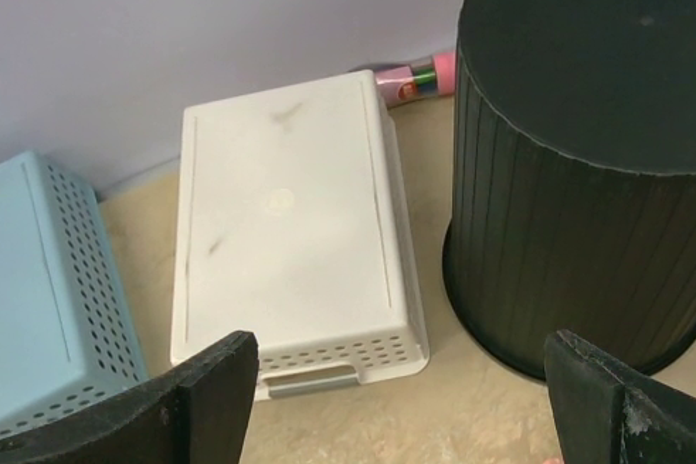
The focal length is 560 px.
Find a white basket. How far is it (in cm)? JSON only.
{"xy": [296, 254], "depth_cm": 45.5}
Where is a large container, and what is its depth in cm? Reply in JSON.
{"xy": [652, 81], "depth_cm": 24.9}
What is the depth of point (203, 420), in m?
0.11
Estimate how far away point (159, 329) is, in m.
0.54
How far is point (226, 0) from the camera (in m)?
0.52
